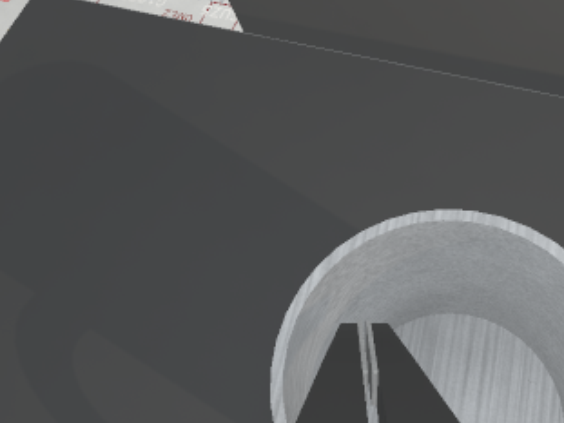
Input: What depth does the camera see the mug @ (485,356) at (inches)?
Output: 8.2 inches
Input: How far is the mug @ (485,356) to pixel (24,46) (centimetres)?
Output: 29.6 centimetres
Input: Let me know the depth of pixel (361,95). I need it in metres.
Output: 0.278 metres
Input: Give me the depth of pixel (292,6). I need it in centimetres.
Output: 53.0 centimetres
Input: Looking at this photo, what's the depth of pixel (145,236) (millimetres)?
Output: 276 millimetres
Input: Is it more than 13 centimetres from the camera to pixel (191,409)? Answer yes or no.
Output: Yes
